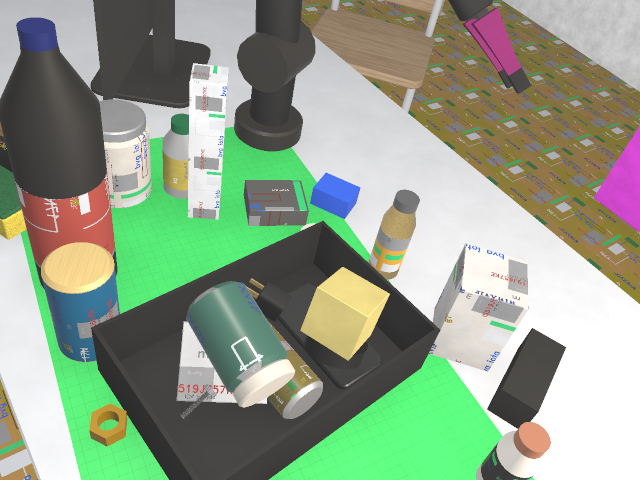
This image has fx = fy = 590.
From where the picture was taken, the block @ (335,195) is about 85 cm away.
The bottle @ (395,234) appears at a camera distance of 73 cm.
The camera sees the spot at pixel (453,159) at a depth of 102 cm.
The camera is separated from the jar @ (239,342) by 54 cm.
